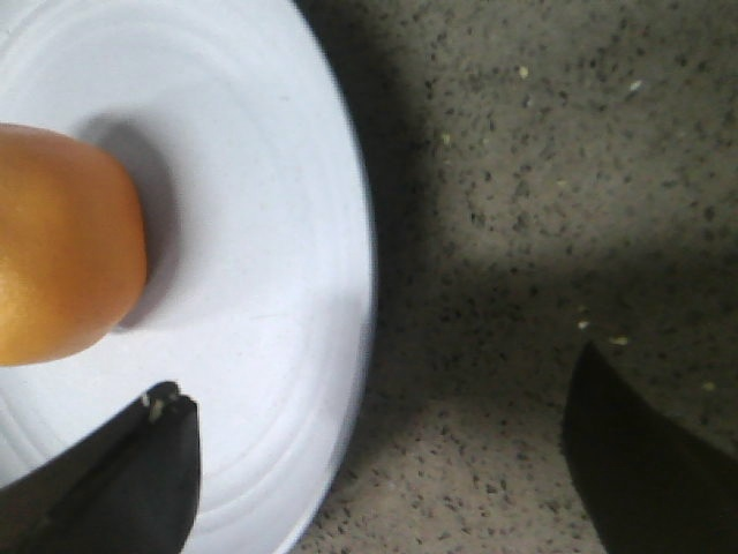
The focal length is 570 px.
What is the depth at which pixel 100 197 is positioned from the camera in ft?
0.553

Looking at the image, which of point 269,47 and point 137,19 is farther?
point 137,19

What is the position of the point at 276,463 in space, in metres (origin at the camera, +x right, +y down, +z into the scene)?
(-0.027, 0.060, 0.171)

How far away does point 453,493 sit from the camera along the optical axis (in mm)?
159

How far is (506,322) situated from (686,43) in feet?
0.255

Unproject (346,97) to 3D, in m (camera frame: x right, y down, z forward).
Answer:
(-0.006, -0.049, 0.169)

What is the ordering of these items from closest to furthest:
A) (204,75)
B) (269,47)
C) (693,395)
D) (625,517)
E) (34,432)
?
1. (625,517)
2. (693,395)
3. (269,47)
4. (204,75)
5. (34,432)

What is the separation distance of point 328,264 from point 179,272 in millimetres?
67

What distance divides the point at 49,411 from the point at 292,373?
12.0cm

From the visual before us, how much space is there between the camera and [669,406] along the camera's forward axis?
0.135 m

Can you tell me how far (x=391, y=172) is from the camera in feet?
0.536

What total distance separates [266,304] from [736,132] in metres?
0.132

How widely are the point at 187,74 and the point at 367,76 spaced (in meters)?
0.064

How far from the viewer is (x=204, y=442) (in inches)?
7.67

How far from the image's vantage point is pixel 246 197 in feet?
0.602

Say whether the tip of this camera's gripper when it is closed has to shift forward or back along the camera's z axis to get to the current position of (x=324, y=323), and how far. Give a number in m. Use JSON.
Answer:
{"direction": "forward", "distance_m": 0.045}

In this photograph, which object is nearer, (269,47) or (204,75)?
(269,47)

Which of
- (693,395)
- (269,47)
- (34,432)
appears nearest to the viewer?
(693,395)

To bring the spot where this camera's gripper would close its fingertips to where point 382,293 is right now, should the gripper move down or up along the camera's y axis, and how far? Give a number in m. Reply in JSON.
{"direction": "up", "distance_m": 0.023}

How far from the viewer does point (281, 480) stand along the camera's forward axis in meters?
0.164

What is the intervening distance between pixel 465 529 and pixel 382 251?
80 millimetres

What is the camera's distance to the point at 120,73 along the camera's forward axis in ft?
0.657

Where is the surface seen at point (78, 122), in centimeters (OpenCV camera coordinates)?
(-10.6, -5.2, 21.2)

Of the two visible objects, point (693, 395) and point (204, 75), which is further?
point (204, 75)

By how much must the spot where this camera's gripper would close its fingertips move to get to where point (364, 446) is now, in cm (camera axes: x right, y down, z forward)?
(-0.3, 2.3, 5.4)

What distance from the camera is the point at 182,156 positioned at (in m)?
0.196

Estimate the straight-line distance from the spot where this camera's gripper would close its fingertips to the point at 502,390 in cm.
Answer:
4.8
